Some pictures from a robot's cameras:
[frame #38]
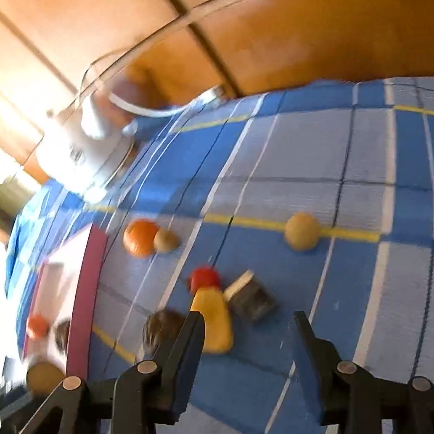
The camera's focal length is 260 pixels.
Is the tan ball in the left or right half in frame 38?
right
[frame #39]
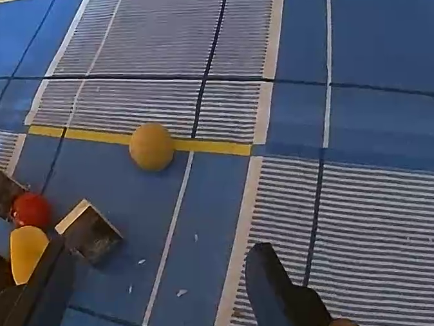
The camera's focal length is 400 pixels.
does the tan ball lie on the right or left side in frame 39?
left
